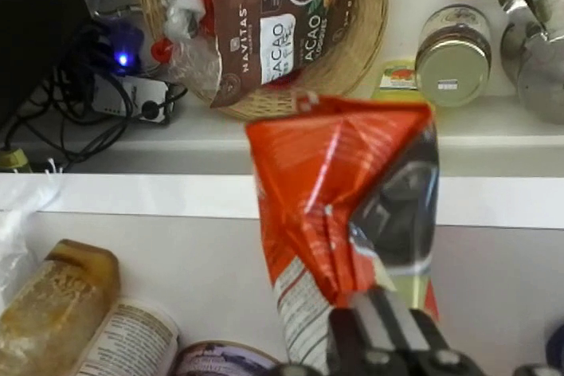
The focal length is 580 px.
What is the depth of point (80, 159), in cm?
77.4
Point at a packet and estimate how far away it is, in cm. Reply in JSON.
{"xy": [345, 155], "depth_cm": 18.8}
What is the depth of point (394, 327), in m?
0.147
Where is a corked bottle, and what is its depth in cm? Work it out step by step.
Pixel: (51, 319)
Edges: (1, 317), (74, 364)
Size in pixels = sqrt((74 - 1)^2 + (364 - 317)^2) = 87 px
True size ≈ 4.6 cm
Distance from the camera = focal length * true size / size in pixels = 580 * 4.6 / 87 = 30.7 cm
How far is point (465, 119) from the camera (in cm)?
67.0
